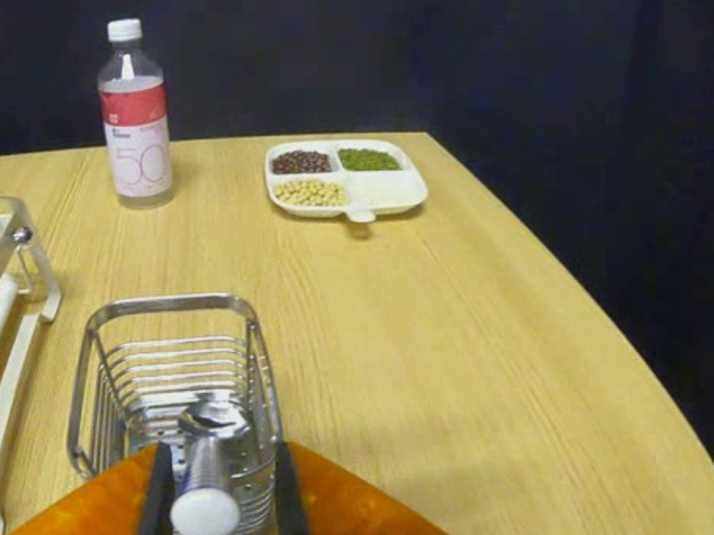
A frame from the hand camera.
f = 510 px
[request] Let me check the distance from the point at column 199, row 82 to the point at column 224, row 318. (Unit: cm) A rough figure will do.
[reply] 42
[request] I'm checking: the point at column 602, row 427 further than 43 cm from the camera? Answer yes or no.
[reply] No
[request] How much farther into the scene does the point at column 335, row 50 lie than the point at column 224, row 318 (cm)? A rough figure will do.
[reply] 28
